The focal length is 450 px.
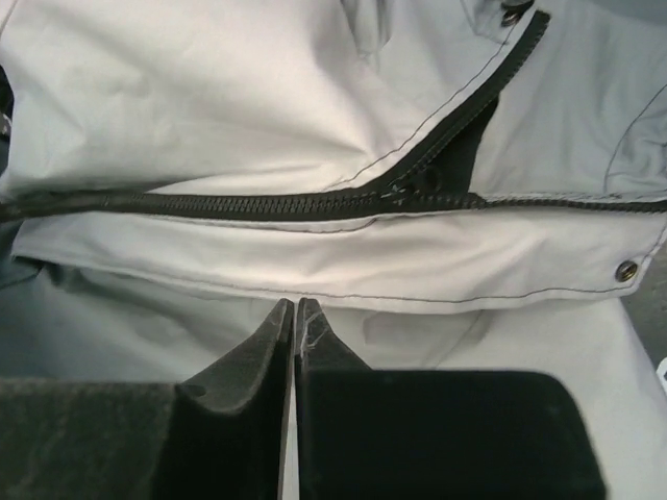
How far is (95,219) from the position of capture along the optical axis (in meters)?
0.266

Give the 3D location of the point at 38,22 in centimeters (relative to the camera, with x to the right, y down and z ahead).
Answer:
(-17.3, -13.3, 25.7)

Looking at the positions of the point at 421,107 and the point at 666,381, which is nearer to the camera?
the point at 421,107

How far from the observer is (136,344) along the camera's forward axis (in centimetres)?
28.1

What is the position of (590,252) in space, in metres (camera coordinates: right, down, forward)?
(0.108, 0.001, 0.193)

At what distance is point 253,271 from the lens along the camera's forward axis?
214mm

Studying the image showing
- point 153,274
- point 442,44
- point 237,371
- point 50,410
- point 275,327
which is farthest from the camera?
point 153,274

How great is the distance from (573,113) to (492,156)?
0.156 ft

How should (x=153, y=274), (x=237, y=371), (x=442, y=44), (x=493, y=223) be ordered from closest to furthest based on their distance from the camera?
(x=237, y=371)
(x=493, y=223)
(x=442, y=44)
(x=153, y=274)

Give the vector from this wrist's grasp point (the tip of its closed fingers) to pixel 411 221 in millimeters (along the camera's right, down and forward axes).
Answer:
(44, -31, 35)

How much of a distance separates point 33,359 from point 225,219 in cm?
19.3

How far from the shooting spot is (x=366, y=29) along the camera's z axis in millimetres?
229

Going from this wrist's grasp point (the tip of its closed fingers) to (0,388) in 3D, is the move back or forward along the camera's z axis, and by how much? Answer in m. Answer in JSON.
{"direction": "back", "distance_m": 0.116}

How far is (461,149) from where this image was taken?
0.203 meters

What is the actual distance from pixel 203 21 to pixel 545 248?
188mm

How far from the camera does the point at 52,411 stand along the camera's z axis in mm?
31

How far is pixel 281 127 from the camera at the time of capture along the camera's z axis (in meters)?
0.201

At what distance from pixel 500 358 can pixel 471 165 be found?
0.104m

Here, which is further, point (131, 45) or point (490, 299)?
point (131, 45)

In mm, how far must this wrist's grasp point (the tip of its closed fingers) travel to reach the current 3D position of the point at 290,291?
60

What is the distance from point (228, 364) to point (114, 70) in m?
0.238

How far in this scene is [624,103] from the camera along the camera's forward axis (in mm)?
213

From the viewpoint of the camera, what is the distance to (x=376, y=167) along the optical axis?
179 millimetres

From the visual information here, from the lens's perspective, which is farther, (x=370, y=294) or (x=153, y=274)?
(x=153, y=274)

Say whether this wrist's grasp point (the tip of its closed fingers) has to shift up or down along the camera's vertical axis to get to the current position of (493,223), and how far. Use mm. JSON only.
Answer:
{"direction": "up", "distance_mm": 29}

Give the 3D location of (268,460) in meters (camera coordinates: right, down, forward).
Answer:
(-0.010, 0.032, 0.067)

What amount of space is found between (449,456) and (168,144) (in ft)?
0.929
